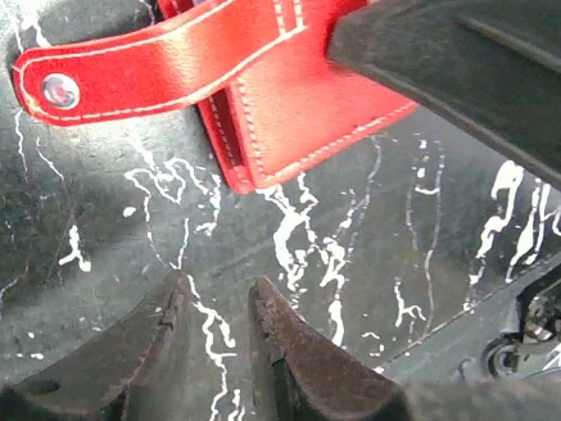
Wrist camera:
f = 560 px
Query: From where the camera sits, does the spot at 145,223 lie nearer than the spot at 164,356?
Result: no
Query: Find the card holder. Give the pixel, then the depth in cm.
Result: 294,93, 16.3 centimetres
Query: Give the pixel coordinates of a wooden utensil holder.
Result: The camera can't see the wooden utensil holder from here.
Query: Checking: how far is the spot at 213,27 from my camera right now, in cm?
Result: 13.3 centimetres
